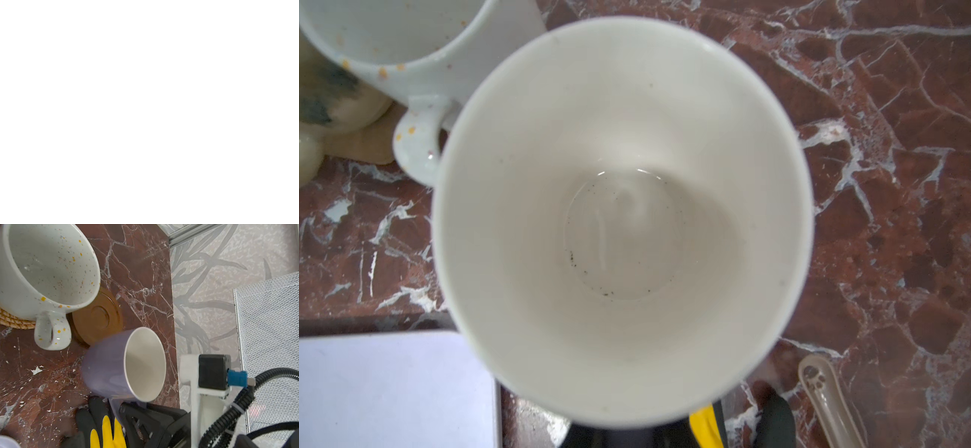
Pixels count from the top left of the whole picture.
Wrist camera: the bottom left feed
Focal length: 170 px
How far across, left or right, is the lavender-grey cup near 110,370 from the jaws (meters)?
About 0.052 m to the left.

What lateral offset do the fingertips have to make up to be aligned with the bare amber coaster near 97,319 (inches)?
Approximately 4.2 in to the left.

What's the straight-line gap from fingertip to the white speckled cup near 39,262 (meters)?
Something like 0.262 m.

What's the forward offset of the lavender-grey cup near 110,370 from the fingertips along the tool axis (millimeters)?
I'd say 101 mm.

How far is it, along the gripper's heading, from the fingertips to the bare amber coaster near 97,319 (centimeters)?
Estimated 23.8 cm.

